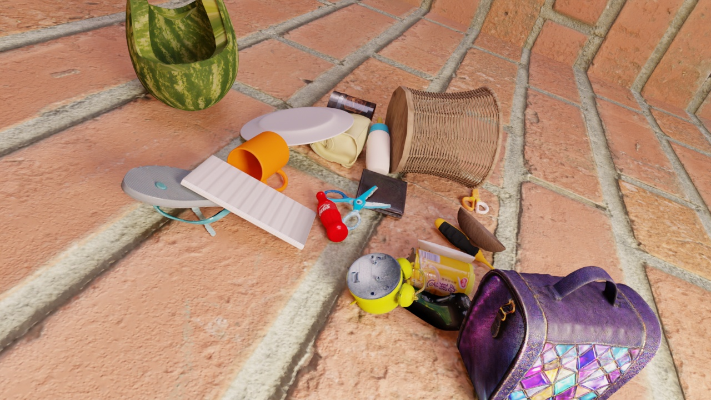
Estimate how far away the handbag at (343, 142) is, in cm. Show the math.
Opposite edges: (320, 156), (369, 119)
True size parallel to the image plane ≈ 13.7 cm
Apparent size = √((369 - 320)² + (156 - 119)²) = 61 px
Focal length ≈ 510 px
Distance = focal length · true size / apparent size = 510 · 13.7 / 61 = 114.5 cm
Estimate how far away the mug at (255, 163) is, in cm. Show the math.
Opposite edges: (230, 152), (287, 184)
True size parallel to the image plane ≈ 12.3 cm
Apparent size = √((287 - 230)² + (184 - 152)²) = 65 px
Distance = focal length · true size / apparent size = 510 · 12.3 / 65 = 96.5 cm
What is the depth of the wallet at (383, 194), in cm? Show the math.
Opposite edges: (358, 186), (405, 200)
True size parallel to the image plane ≈ 9.9 cm
Apparent size = √((405 - 358)² + (200 - 186)²) = 49 px
Distance = focal length · true size / apparent size = 510 · 9.9 / 49 = 103.0 cm
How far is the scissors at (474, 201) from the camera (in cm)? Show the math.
Opposite edges: (472, 189), (486, 213)
True size parallel to the image plane ≈ 6.3 cm
Apparent size = √((486 - 472)² + (213 - 189)²) = 28 px
Distance = focal length · true size / apparent size = 510 · 6.3 / 28 = 114.8 cm
